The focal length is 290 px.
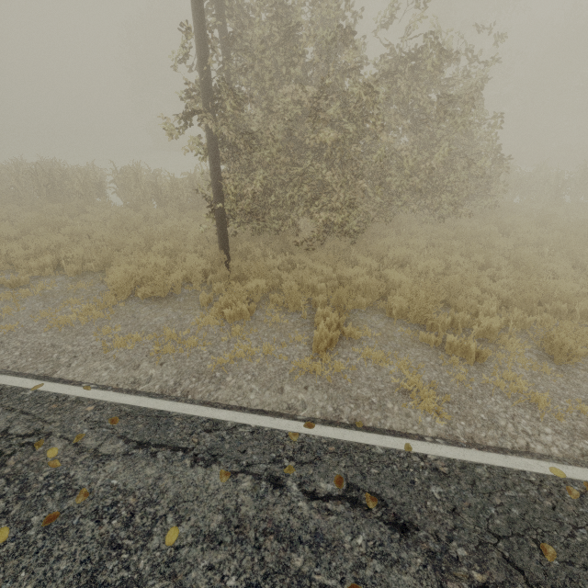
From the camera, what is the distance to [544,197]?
14898 millimetres

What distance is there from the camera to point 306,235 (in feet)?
30.9

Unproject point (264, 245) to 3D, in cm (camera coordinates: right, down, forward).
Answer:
(-98, -159, 970)

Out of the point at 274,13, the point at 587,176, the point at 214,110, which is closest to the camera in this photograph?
the point at 214,110

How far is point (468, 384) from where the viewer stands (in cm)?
457

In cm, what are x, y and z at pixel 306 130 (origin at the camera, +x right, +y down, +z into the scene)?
(35, -461, 827)

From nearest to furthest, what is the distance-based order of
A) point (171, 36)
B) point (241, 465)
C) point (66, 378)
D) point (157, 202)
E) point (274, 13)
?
1. point (241, 465)
2. point (66, 378)
3. point (274, 13)
4. point (157, 202)
5. point (171, 36)

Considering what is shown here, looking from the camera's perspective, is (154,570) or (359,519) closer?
(154,570)

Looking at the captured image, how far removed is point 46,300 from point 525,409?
954cm

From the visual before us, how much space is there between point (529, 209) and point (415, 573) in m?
14.2

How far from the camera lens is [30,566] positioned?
102 inches

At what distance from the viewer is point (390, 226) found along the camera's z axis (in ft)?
34.8

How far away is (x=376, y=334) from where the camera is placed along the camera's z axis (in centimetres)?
569

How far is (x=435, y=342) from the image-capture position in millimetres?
5441

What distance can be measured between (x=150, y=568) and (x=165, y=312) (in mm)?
4551

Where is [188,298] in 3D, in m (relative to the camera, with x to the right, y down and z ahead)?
(-2.47, 0.10, 6.91)

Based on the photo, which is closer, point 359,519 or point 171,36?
point 359,519

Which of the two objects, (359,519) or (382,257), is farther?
(382,257)

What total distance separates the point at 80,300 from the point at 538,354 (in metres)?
9.49

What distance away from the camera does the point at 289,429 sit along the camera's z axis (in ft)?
12.5

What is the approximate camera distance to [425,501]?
10.1ft

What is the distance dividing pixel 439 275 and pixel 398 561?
6.85 m
